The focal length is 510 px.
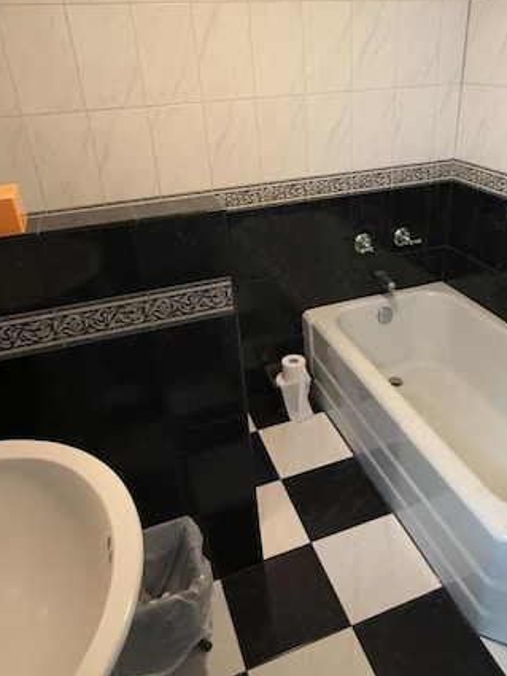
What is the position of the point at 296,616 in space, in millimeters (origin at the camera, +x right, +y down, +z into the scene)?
(137, 776, 1492)

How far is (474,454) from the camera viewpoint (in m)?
1.88

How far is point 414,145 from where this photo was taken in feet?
6.79

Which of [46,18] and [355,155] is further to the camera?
[355,155]

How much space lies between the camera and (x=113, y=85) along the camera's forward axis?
172 cm

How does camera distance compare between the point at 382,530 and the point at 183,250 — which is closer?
the point at 183,250

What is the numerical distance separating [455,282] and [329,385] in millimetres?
802

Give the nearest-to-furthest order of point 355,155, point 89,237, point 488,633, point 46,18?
point 89,237, point 488,633, point 46,18, point 355,155

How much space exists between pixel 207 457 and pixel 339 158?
1.28m

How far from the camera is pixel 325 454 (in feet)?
6.66

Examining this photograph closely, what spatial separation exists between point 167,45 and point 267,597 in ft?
5.77

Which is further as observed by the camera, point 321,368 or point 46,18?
point 321,368

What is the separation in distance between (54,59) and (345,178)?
43.3 inches

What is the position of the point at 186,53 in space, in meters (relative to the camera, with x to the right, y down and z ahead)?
(-0.21, -0.97, 1.72)

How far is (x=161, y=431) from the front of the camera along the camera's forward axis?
1.38 meters

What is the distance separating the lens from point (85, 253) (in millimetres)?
1151

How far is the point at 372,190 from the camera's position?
211 cm

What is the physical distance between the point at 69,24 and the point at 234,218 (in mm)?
807

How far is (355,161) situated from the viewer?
204 cm

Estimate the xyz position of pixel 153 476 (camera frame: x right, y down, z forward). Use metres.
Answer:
(-0.25, 0.36, 1.43)

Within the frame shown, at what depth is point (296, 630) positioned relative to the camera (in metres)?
1.46

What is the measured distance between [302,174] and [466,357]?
1.08m

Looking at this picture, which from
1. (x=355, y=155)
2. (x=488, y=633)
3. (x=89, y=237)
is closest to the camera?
(x=89, y=237)
